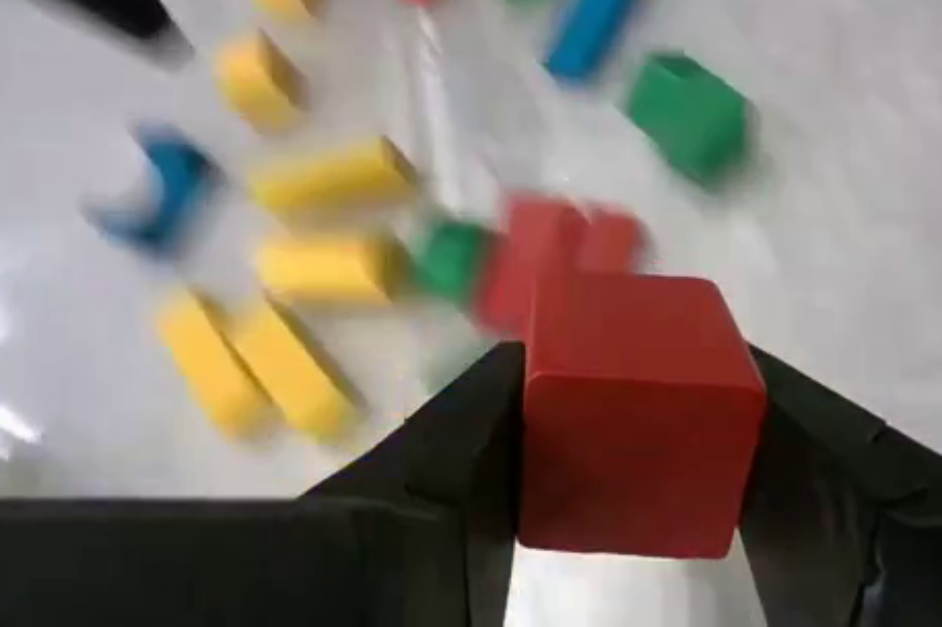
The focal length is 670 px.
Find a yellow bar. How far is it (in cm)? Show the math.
Pixel: (299, 386)
Opposite edges: (268, 391), (314, 356)
Apparent span = √((314 − 268)² + (391 − 356)²) = 58 px
Physical span ≈ 2.5 cm
Distance from the camera = focal length × physical span ÷ apparent span = 670 × 2.5 ÷ 58 = 28.9 cm
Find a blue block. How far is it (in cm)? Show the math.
Pixel: (598, 15)
Opposite edges: (577, 0), (623, 23)
Apparent span = √((623 − 577)² + (23 − 0)²) = 51 px
Physical span ≈ 2.5 cm
Distance from the camera = focal length × physical span ÷ apparent span = 670 × 2.5 ÷ 51 = 32.8 cm
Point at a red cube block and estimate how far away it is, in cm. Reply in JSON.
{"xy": [644, 401], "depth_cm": 8.3}
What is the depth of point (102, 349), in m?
0.35
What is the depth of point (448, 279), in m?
0.28
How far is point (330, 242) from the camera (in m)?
0.30
